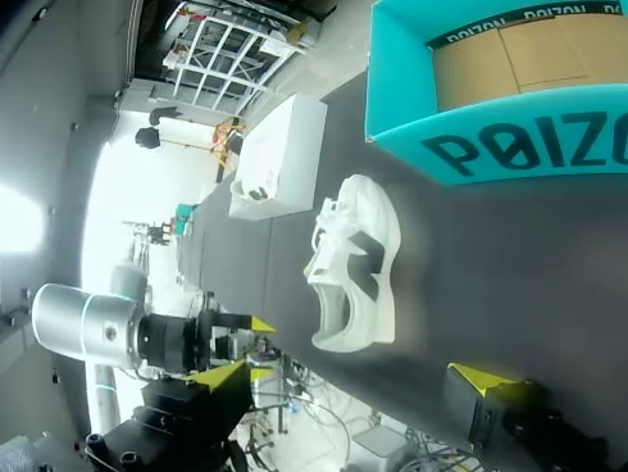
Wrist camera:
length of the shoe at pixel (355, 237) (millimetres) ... 280
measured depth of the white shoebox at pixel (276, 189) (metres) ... 0.553
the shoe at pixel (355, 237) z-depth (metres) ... 0.400
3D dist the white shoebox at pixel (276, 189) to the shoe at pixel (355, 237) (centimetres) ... 26.0
